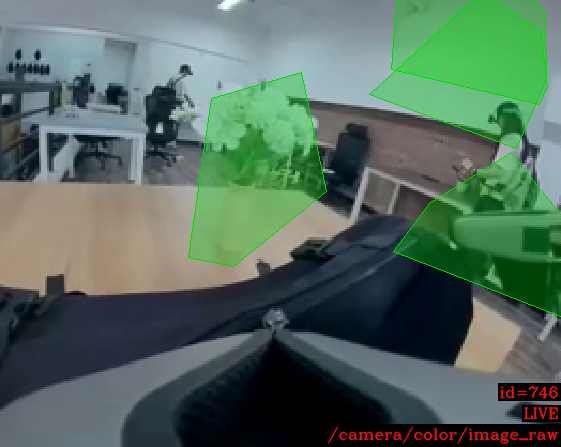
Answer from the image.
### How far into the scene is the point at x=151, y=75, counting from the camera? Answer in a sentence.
It's 4.34 m away.

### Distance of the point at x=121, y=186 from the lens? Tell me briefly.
About 0.65 m.

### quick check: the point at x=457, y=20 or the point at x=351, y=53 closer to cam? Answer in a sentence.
The point at x=457, y=20 is closer to the camera.

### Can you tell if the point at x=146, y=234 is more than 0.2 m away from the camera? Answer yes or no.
Yes

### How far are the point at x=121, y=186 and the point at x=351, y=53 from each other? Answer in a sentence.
That's roughly 3.87 m.

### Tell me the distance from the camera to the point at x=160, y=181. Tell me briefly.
About 3.00 m from the camera.

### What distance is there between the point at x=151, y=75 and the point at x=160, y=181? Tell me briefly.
Looks like 2.89 m.

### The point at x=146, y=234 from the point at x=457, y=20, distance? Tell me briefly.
About 3.61 m apart.

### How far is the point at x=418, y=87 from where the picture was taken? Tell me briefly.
2.72 m or so.

